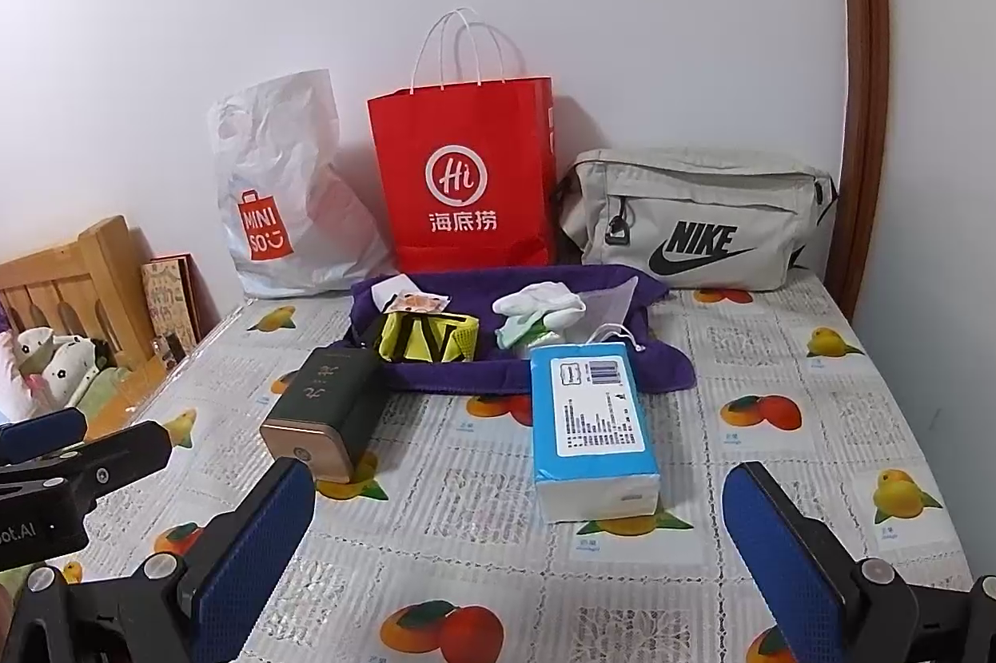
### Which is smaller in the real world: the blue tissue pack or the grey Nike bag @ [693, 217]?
the blue tissue pack

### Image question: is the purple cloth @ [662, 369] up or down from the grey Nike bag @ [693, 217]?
down

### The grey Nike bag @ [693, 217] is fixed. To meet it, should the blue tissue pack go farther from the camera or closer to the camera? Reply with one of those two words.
farther

